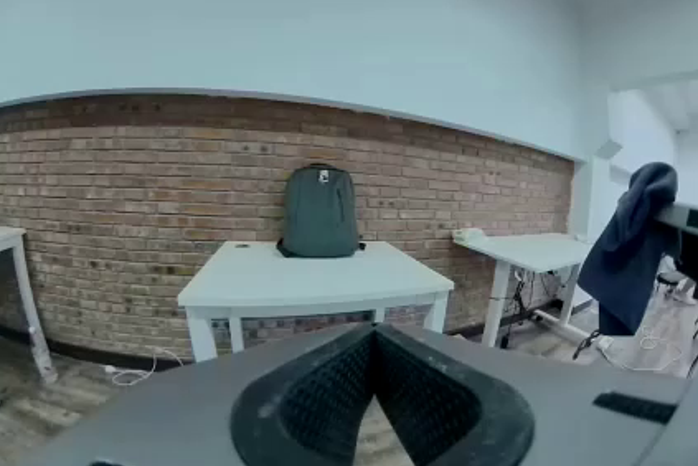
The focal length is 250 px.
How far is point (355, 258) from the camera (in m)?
0.987
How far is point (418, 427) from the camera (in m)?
0.074
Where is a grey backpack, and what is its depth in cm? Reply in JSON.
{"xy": [320, 227], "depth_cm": 93.8}
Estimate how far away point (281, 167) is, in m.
1.137
